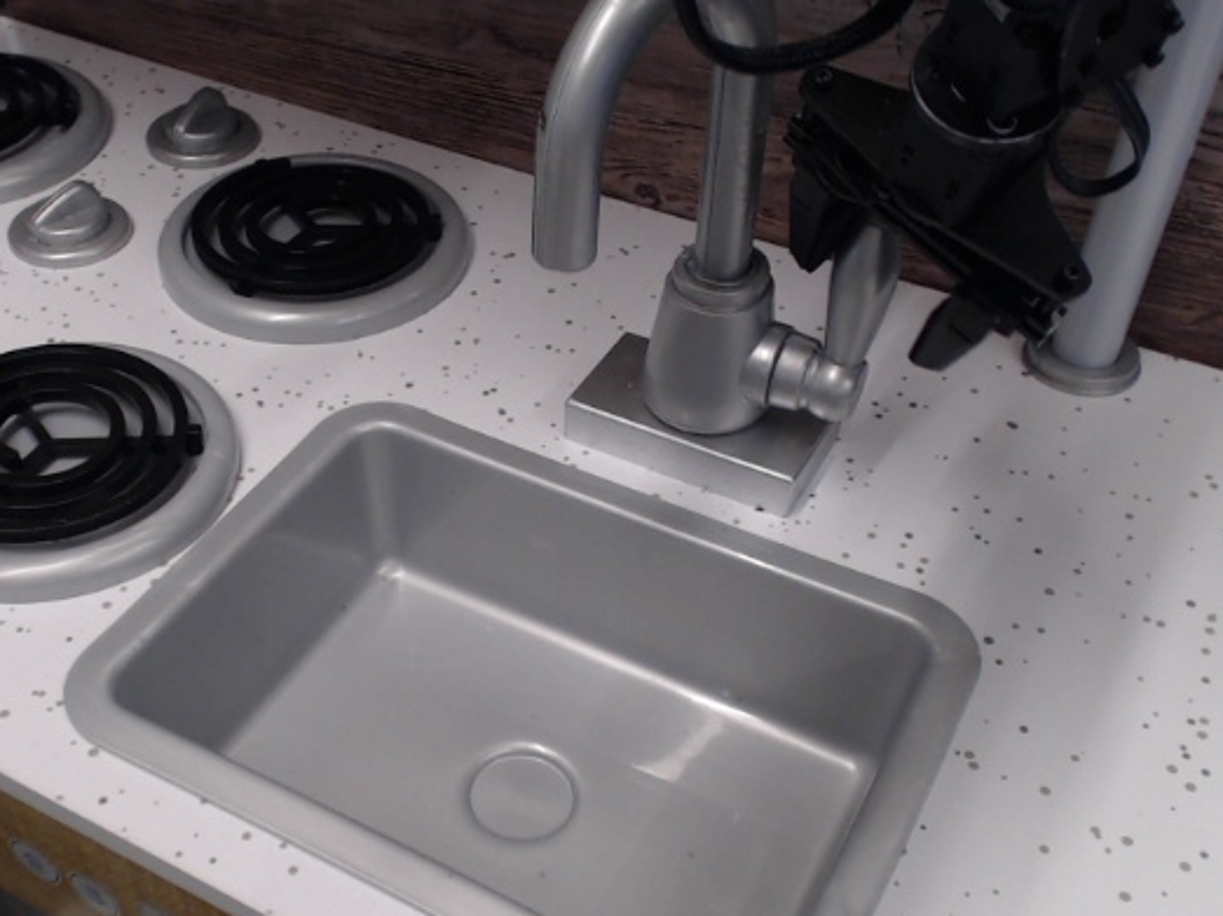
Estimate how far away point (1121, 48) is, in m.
0.335
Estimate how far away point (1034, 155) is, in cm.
40.8
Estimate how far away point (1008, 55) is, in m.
0.337
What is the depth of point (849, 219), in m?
0.466
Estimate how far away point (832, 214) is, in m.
0.447
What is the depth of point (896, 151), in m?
0.396
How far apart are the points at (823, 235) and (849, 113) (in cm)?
5.0
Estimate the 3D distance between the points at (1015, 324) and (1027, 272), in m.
0.027
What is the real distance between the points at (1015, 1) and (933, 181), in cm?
6.8
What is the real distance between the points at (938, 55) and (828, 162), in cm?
6.6
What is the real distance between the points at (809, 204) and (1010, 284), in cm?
6.8
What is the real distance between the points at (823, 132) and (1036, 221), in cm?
6.8
